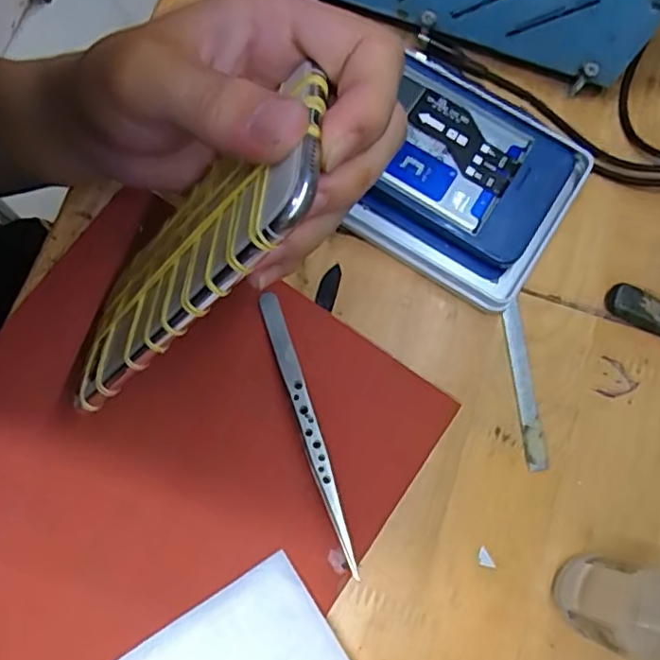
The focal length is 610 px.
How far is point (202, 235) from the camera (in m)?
0.21
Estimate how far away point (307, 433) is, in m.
0.27
